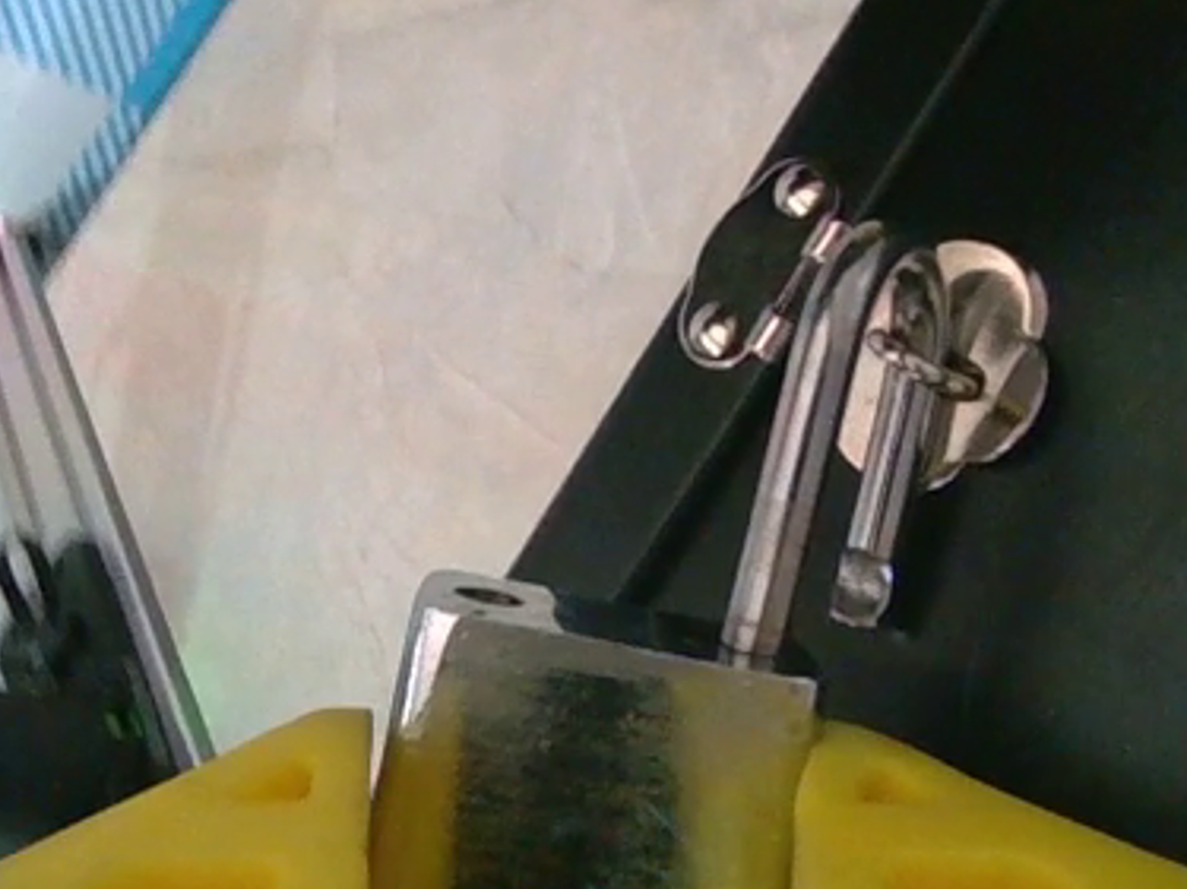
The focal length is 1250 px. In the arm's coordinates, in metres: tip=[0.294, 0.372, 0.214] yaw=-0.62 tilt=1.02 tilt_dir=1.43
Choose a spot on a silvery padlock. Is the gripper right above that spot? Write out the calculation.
Silvery padlock: at (574, 830)
Where the gripper would land: (578, 795)
Offset right in the image ≈ 0.007 m
Offset up in the image ≈ -0.003 m
Image right, in the arm's axes = (cos(yaw), sin(yaw)) = (cos(-0.62), sin(-0.62)) = (0.814, -0.581)
Image up, in the arm's axes = (-sin(yaw), cos(yaw)) = (0.581, 0.814)
Move = offset right × image right + offset up × image up = 0.007 × (0.814, -0.581) + (-0.003) × (0.581, 0.814) = (0.004, -0.007) m
New position = tip + move = (0.294, 0.372) + (0.004, -0.007) = (0.298, 0.365) m
Distance to move = √(0.004² + (-0.007)²) = 0.008 m
Lined up (within 0.02 m)? 0.008 < 0.02, so yes
